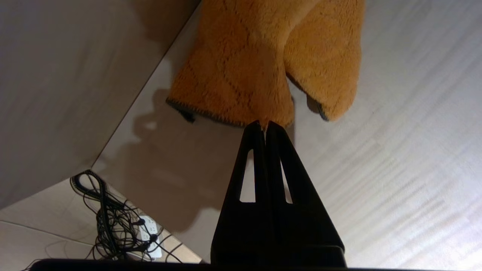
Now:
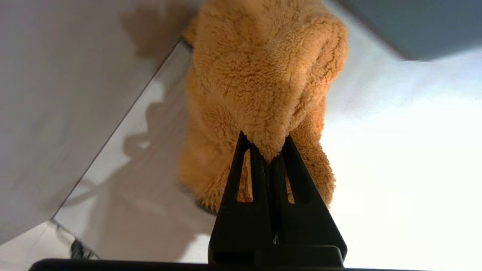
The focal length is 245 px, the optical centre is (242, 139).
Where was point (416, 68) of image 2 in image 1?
out of view
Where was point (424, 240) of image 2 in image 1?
[471, 196]
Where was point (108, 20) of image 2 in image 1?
out of view
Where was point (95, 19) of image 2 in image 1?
out of view
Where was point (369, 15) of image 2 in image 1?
out of view
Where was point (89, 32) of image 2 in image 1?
out of view
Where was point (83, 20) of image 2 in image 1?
out of view
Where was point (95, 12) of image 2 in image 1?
out of view
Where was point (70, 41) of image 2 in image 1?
out of view
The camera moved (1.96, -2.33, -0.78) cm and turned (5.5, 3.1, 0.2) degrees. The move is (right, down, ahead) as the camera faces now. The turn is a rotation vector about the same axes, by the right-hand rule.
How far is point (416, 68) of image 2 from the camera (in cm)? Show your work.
Match in image 1: out of view, so can't triangulate
Depth by eye ≈ 20.1 cm
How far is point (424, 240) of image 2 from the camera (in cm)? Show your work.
Match in image 1: (471, 196)
Lens distortion: small
Without the rotation = (471, 196) rotated by (-5.5, -3.1, -0.2) degrees = (453, 217)
Parallax in x = 453 - 424 = 29 px
Pixels from centre = 453 - 242 = 211 px
Depth = (focal length · move right - pixels from centre · move ahead) / parallax = (245 · 1.96 - 211 · (-0.78)) / 29 = (480.2 - (-164.58)) / 29 = 644.78 / 29 = 22.2 cm
